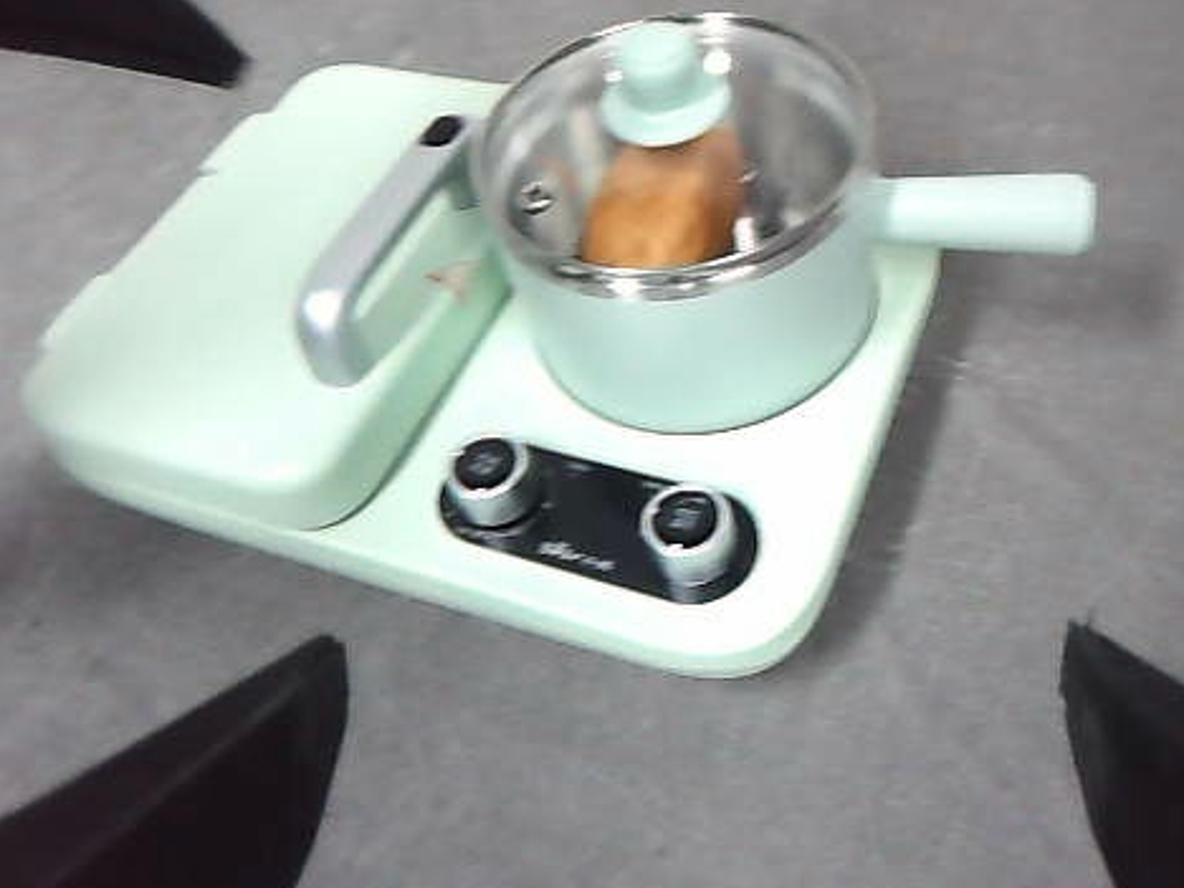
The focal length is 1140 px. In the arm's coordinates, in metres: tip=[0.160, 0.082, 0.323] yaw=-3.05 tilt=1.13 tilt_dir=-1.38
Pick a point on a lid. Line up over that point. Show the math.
Lid: at (775, 122)
Going straight down, the gripper lands: below the image
Offset right in the image ≈ -0.003 m
Offset up in the image ≈ 0.347 m
Image right, in the arm's axes = (cos(yaw), sin(yaw)) = (cos(-3.05), sin(-3.05)) = (-0.996, -0.091)
Image up, in the arm's axes = (-sin(yaw), cos(yaw)) = (0.091, -0.996)
Move = offset right × image right + offset up × image up = -0.003 × (-0.996, -0.091) + 0.347 × (0.091, -0.996) = (0.035, -0.345) m
Goal = tip + move = (0.160, 0.082) + (0.035, -0.345) = (0.195, -0.263) m
Length of the move = √(0.035² + (-0.345)²) = 0.347 m
Lined up to begin with (within 0.02 m)? 0.347 ≥ 0.02, so no
